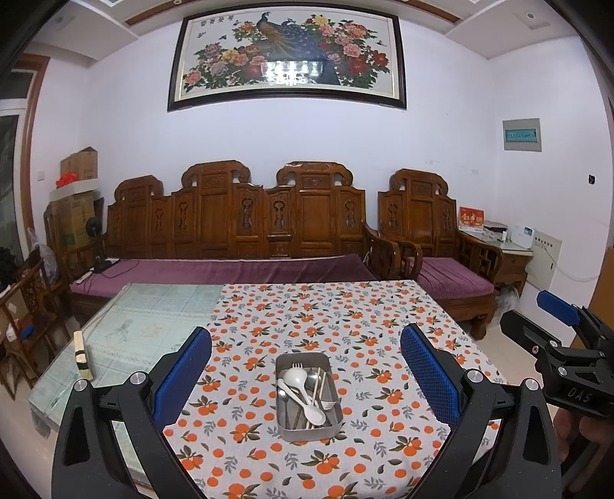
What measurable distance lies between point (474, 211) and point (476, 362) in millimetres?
1599

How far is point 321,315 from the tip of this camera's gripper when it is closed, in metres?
0.660

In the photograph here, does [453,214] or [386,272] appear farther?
[453,214]

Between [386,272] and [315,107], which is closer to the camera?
[386,272]

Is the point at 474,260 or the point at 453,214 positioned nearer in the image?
the point at 474,260

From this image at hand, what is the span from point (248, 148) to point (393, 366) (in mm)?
1553

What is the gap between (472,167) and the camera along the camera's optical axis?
153.6cm

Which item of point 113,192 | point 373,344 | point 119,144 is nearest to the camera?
point 373,344

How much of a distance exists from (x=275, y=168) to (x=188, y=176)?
63.9 cm

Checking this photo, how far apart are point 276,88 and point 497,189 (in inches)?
81.76

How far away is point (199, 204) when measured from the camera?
152.4 cm

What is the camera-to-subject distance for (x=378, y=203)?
1628 millimetres

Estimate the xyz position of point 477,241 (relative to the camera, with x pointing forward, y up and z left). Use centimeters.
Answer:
(135.3, 14.2, -121.4)

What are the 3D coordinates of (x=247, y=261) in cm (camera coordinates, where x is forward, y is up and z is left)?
(151.9, 0.0, 38.9)

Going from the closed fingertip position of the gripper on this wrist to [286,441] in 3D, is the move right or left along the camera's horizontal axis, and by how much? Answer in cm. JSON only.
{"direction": "left", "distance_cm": 3.8}

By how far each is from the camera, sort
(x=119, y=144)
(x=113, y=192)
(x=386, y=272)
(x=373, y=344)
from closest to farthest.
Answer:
(x=373, y=344)
(x=386, y=272)
(x=119, y=144)
(x=113, y=192)

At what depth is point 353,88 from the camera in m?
1.345

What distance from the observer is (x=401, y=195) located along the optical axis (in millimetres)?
1590

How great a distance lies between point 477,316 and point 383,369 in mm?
1115

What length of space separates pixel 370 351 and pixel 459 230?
4.931 feet

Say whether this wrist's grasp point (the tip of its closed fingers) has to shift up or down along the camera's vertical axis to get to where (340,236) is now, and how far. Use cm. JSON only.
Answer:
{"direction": "up", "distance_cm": 20.5}

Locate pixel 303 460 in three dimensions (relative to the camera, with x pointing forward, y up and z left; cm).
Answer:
(31.1, -35.7, 0.5)

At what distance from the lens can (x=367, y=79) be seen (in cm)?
131.4

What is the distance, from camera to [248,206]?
1550 millimetres

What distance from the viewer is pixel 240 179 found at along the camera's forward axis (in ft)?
5.014

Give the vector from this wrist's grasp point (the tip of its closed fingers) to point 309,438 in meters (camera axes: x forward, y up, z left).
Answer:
(0.216, -0.291, -0.006)

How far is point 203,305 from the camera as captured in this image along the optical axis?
0.796 m
